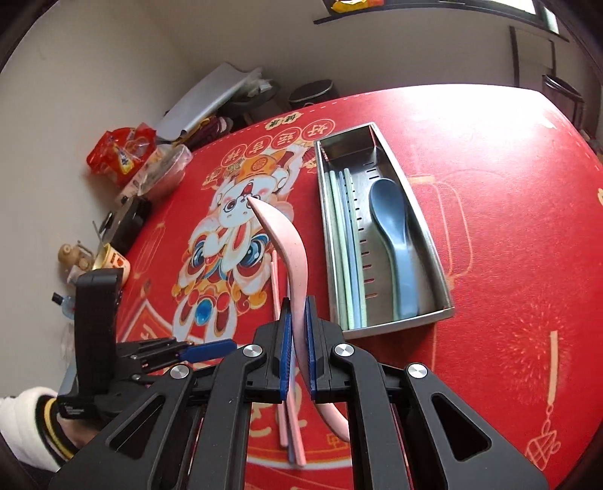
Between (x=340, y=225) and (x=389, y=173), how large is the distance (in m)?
0.10

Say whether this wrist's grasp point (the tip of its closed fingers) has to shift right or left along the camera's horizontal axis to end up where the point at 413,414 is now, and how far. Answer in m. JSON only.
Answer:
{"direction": "right", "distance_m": 0.033}

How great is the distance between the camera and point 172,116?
83.1 cm

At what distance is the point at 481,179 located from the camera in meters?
0.21

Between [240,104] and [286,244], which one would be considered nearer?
[286,244]

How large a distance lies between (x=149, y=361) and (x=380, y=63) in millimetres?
1319

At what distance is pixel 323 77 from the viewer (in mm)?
957

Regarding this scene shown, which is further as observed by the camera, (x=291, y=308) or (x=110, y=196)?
(x=110, y=196)

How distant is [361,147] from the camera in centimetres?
32.1

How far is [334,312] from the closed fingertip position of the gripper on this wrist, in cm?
5.7

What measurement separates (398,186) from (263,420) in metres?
0.28

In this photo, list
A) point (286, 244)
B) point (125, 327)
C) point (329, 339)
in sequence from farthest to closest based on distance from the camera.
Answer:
point (125, 327) → point (286, 244) → point (329, 339)

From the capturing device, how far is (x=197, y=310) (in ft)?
0.99

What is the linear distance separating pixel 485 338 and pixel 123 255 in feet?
2.52

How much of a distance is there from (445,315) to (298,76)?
127.7 cm

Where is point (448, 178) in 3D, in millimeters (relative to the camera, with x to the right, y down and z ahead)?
(189, -90, 236)

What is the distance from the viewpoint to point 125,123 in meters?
0.69

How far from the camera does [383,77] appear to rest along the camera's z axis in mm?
872

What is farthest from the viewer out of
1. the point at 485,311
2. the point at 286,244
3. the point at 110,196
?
the point at 110,196

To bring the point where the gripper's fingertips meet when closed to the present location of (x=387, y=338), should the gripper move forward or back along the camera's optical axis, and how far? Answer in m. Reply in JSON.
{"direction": "forward", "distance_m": 0.055}

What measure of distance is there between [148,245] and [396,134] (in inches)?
22.43

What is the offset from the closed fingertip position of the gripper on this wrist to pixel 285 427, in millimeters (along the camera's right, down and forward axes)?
(-11, 126, 40)

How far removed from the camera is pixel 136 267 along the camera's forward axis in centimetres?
46.0

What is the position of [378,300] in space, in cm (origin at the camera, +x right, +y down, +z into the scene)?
(7.6, 4.7, 20.5)

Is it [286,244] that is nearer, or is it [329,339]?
[329,339]

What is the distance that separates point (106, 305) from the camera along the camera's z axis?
10.2cm

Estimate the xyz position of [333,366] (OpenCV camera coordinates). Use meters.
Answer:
(0.013, 0.040, 0.074)
